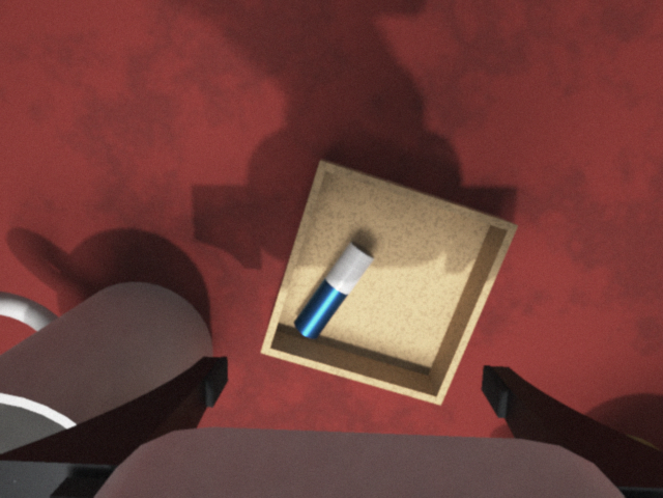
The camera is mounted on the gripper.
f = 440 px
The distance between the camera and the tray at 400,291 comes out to 8.7 inches.
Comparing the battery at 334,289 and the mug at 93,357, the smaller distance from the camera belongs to the mug.
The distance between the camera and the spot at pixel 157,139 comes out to 8.1 inches.
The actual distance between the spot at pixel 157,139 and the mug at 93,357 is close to 4.1 inches.
